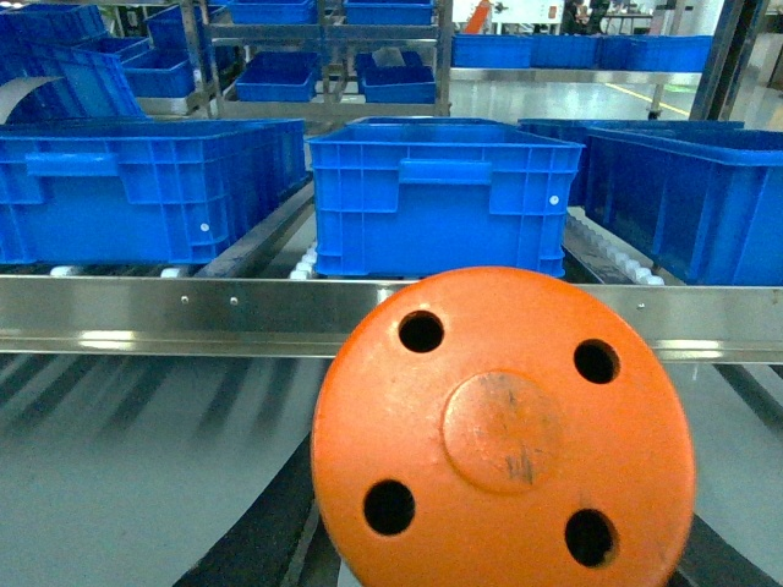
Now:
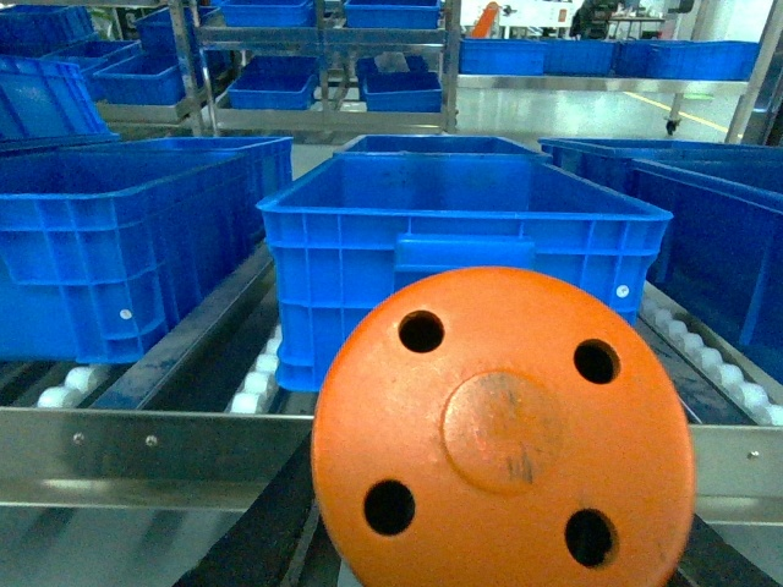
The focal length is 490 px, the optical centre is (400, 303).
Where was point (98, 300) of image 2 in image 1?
[187, 215]
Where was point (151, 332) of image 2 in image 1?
[220, 242]
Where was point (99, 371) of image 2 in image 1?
[185, 268]
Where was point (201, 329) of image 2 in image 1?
[254, 244]
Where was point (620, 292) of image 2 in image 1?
[552, 201]
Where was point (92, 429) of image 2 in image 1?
[194, 292]
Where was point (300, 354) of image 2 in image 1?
[332, 248]
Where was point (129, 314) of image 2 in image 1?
[207, 227]
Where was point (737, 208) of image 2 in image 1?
[650, 154]
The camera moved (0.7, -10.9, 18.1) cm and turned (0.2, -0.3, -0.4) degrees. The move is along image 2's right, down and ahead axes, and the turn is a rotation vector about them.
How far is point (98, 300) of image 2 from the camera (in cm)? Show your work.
In image 1: (187, 215)
Lens distortion: small
With the camera's turn undone = (187, 215) rotated by (-0.2, 0.3, 0.4) degrees = (191, 215)
Shift in x = 191 − 98 = 93 px
Pixels from centre = 191 − 400 = -209 px
Depth = (focal length × move right − pixels from centre × move ahead) ÷ shift = (490 × 0.7 − (-209) × 18.1) ÷ 93 = (343 − (-3782.9)) ÷ 93 = 4125.9 ÷ 93 = 44.4 cm
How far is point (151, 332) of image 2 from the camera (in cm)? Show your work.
In image 1: (220, 242)
Lens distortion: small
With the camera's turn undone = (220, 242) rotated by (-0.2, 0.3, 0.4) degrees = (223, 243)
Shift in y = 243 − 332 = -89 px
Pixels from centre = 243 − 303 = -60 px
Depth = (focal length × move down − pixels from centre × move ahead) ÷ shift = (490 × (-10.9) − (-60) × 18.1) ÷ (-89) = (-5341 − (-1086)) ÷ (-89) = -4255 ÷ (-89) = 47.8 cm
